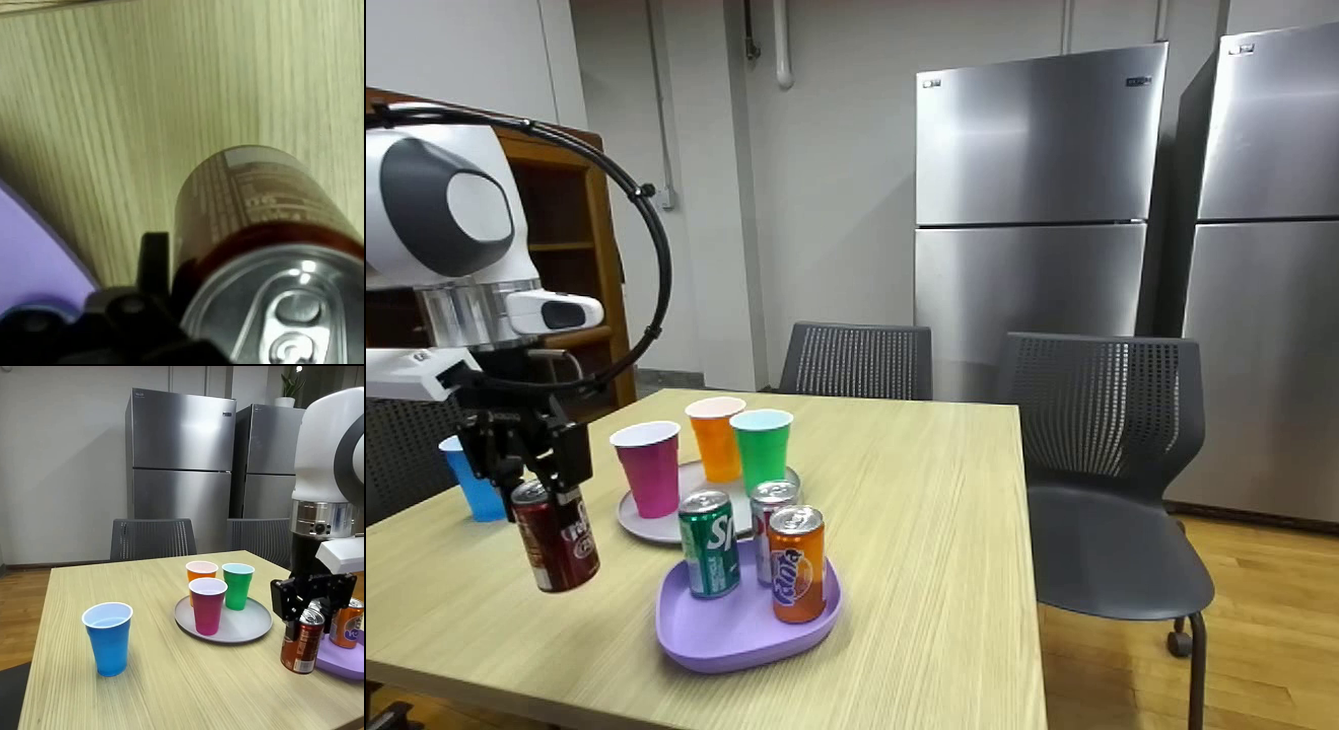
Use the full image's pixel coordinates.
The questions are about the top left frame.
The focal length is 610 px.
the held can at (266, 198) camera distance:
16.0 cm
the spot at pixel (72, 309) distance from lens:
31.8 cm
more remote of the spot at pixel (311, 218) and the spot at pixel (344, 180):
the spot at pixel (344, 180)
